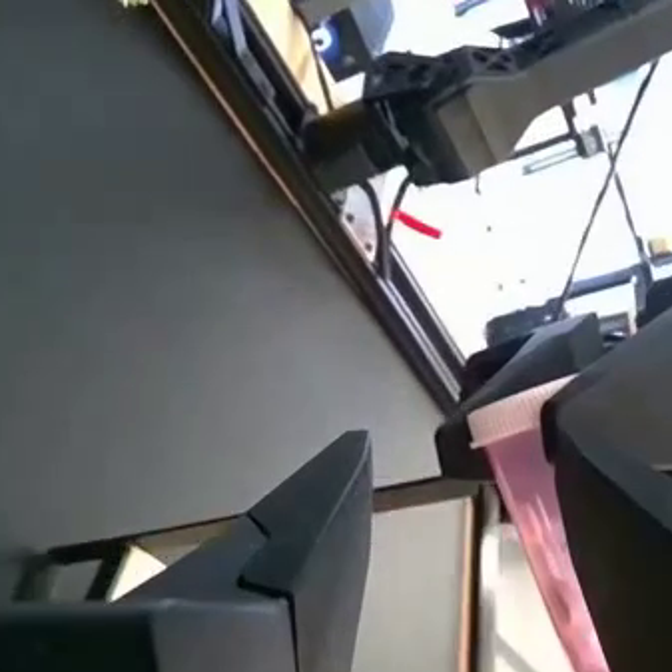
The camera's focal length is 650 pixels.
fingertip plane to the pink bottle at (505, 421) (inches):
0.4
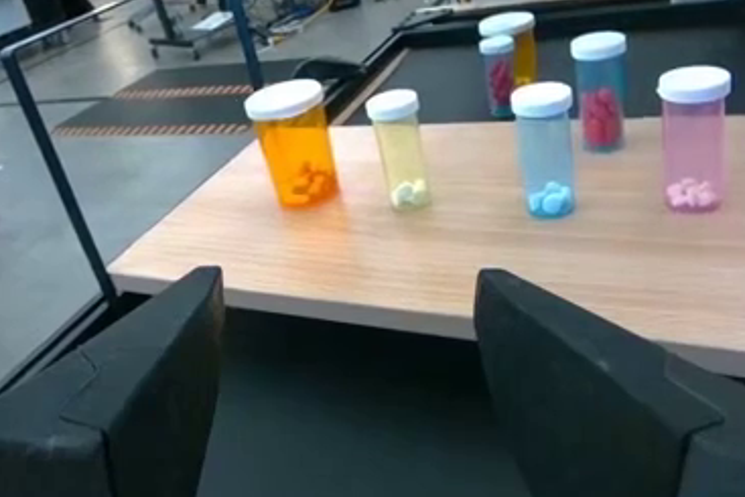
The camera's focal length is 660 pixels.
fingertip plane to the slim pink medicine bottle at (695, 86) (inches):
6.7
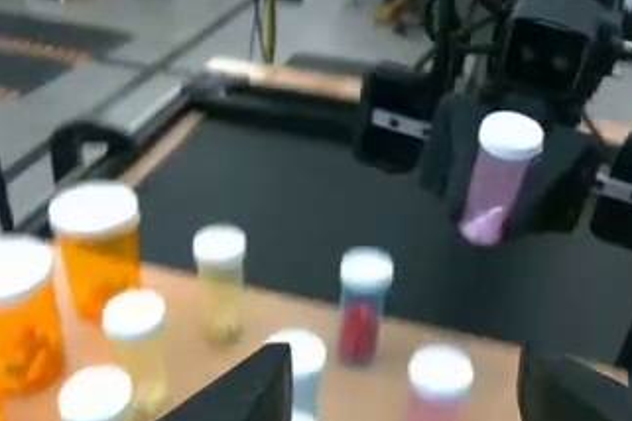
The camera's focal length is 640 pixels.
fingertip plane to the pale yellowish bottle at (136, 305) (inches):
6.5
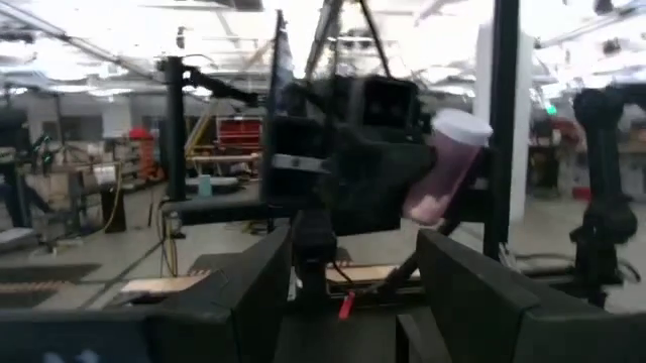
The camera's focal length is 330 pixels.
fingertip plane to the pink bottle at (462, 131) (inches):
2.5
